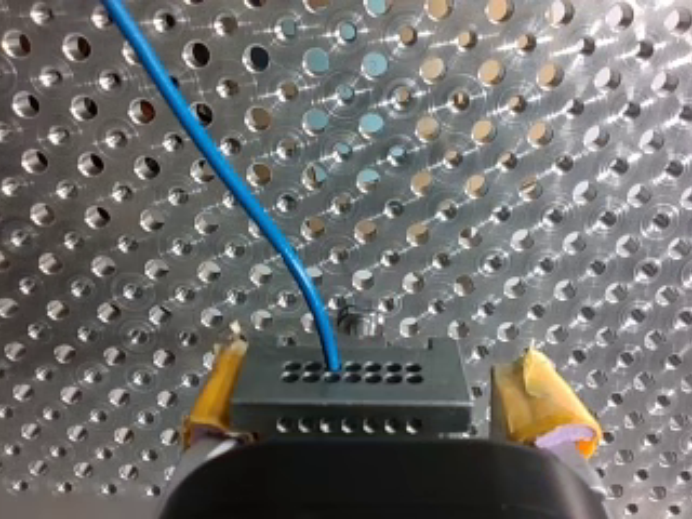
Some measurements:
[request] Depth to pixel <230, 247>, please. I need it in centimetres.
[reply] 25.7 cm
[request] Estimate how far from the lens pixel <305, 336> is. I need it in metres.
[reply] 0.271 m
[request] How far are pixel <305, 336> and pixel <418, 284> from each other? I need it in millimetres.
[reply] 52 mm
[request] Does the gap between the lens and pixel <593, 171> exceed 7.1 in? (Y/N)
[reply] Y
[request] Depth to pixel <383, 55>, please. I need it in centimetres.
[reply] 22.6 cm
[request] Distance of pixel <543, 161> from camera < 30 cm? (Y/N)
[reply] Y
